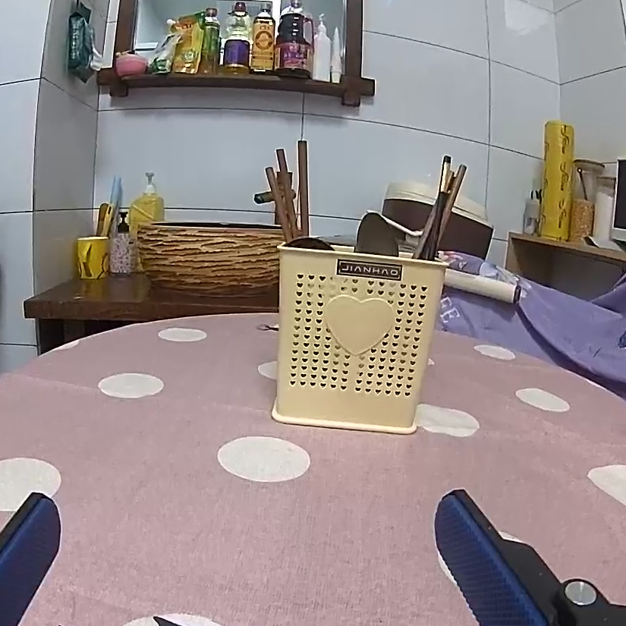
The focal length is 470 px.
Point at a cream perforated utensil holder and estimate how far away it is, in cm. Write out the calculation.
Pixel: (359, 335)
Endpoints: (279, 333), (428, 347)
Apparent size = sqrt((428 - 279)**2 + (347 - 333)**2) = 150 px
True size ~ 12.8 cm
Depth = focal length * true size / apparent size = 470 * 12.8 / 150 = 40.1 cm
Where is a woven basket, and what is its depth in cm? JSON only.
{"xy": [209, 257], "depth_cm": 89.3}
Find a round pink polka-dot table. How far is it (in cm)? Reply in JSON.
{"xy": [323, 538], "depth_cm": 26.6}
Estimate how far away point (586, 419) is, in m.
0.428
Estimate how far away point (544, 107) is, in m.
1.149
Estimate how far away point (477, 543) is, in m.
0.088
